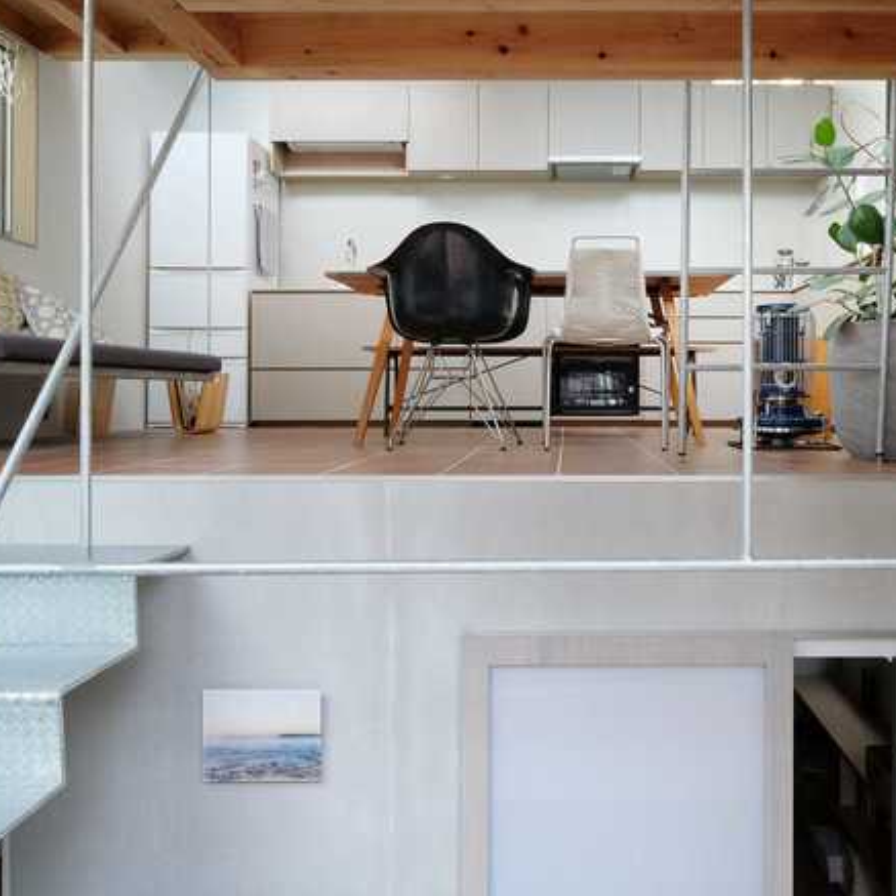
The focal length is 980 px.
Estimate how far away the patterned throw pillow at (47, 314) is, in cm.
455.9
